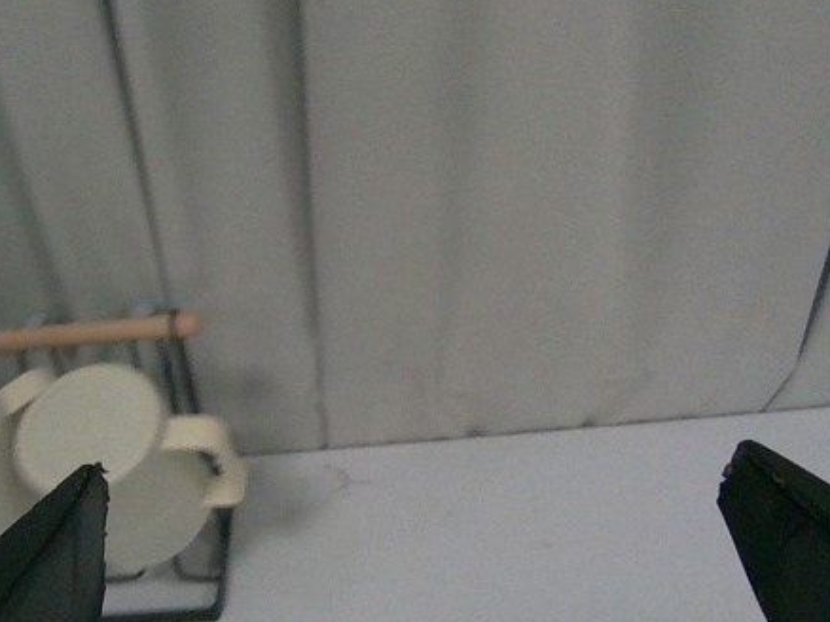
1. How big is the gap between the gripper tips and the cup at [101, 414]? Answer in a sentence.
The gap from the gripper tips to the cup at [101, 414] is around 0.298 m.
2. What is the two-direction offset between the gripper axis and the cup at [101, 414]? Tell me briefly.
Move 0.118 m to the left and 0.166 m down.
